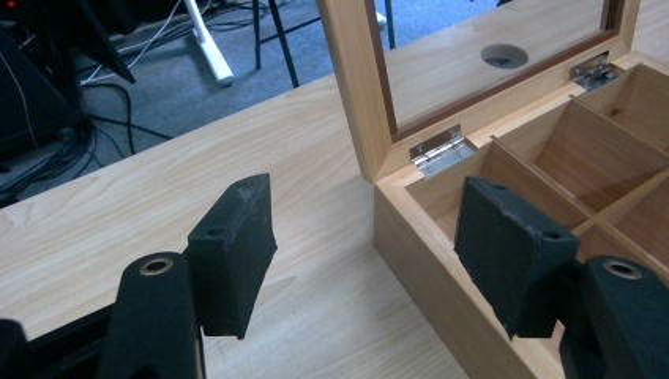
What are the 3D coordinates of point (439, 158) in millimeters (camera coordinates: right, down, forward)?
(62, -19, 203)

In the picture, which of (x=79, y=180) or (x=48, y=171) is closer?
(x=79, y=180)

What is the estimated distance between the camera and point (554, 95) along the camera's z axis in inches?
8.95

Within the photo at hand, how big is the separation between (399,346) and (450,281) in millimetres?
73

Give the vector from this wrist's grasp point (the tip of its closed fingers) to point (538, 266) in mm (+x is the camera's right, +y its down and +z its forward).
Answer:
(33, 8, -42)

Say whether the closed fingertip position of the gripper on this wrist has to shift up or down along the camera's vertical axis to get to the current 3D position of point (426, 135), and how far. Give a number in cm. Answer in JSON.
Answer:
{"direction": "up", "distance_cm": 4.0}

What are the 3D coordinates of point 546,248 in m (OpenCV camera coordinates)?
(0.044, 0.012, 0.070)

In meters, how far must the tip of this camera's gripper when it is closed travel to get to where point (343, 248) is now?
0.14

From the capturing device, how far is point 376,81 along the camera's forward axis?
17.2 cm

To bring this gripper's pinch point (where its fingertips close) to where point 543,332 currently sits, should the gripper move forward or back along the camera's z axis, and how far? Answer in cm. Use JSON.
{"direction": "back", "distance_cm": 3.7}

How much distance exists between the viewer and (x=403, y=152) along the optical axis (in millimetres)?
197

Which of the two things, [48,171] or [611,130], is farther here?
[48,171]

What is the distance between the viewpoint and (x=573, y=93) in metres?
0.23

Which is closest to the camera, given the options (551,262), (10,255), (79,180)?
(551,262)

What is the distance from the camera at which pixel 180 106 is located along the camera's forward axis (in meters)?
1.35

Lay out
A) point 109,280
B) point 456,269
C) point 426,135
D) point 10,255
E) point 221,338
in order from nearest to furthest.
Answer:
1. point 456,269
2. point 426,135
3. point 221,338
4. point 109,280
5. point 10,255

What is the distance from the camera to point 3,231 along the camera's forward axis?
28.8 centimetres

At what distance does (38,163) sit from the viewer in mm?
1149

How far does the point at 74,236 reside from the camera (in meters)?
0.28

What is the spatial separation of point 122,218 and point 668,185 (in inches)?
15.06

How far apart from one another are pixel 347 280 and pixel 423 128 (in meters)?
0.11

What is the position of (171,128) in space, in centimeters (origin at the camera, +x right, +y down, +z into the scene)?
(-61.1, -22.9, 127.5)

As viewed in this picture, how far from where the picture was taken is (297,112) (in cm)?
35.0

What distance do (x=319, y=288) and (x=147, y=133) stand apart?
4.166 ft

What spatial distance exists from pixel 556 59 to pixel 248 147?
0.25 meters

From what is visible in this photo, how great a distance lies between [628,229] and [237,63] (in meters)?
1.52

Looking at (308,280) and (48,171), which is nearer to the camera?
(308,280)
